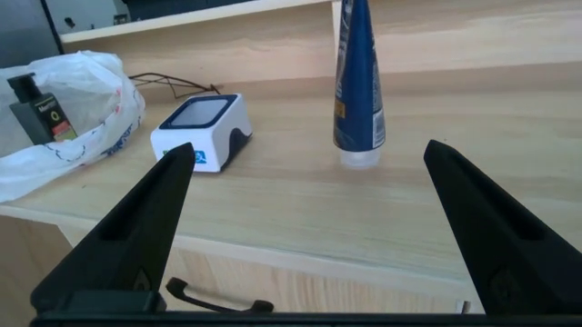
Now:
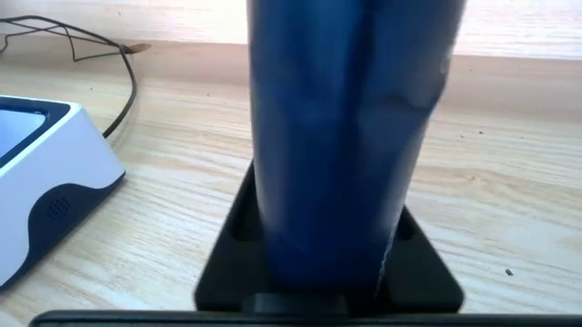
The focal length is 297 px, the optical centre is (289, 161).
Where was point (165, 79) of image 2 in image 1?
[246, 99]
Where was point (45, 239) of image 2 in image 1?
[232, 151]
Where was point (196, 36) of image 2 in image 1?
[256, 77]
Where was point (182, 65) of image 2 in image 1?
[253, 92]
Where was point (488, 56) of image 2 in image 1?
[439, 70]
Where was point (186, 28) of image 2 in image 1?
[250, 72]
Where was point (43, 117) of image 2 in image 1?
[225, 100]
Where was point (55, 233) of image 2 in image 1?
[234, 150]
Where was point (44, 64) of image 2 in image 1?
[156, 101]
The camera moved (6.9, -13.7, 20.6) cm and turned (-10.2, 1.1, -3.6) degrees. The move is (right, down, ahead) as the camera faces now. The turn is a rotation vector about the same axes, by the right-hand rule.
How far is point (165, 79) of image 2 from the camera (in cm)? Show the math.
In image 1: (246, 99)
Lens distortion: small
Without the rotation = (246, 99) rotated by (10.2, -1.1, 3.6) degrees = (243, 38)
Parallax in x = 243 - 165 = 78 px
Pixels from centre = 243 - 289 = -46 px
Depth = (focal length × move right - pixels from centre × move ahead) / parallax = (297 × 6.9 - (-46) × 20.6) / 78 = (2049.3 - (-947.6)) / 78 = 2996.9 / 78 = 38.4 cm
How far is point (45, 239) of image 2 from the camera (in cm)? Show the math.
In image 1: (232, 151)
Lens distortion: small
Without the rotation = (232, 151) rotated by (10.2, -1.1, 3.6) degrees = (227, 93)
Parallax in x = 227 - 45 = 182 px
Pixels from centre = 227 - 289 = -62 px
Depth = (focal length × move right - pixels from centre × move ahead) / parallax = (297 × 6.9 - (-62) × 20.6) / 182 = (2049.3 - (-1277.2)) / 182 = 3326.5 / 182 = 18.3 cm
